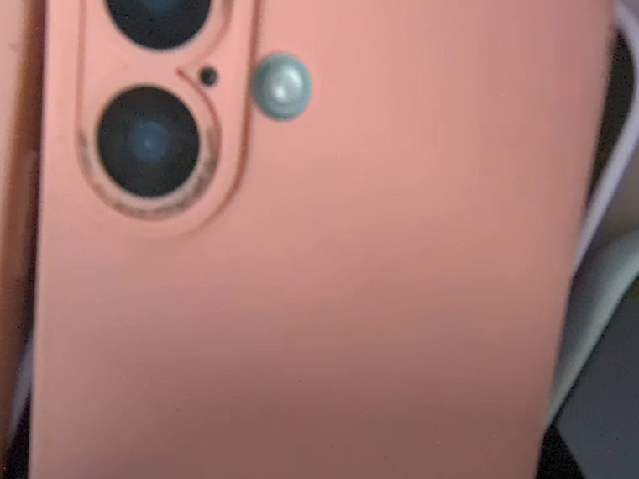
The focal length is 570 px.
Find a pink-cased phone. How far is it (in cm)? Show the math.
Location: (327, 64)
Edge pixels: (38, 293), (561, 314)
Apparent span = √((561 − 38)² + (314 − 293)²) = 523 px
True span ≈ 7.1 cm
Depth = focal length × true span / apparent span = 570 × 7.1 / 523 = 7.7 cm
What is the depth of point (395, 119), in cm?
7.4
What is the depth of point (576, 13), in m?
0.07
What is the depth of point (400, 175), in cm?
7.5
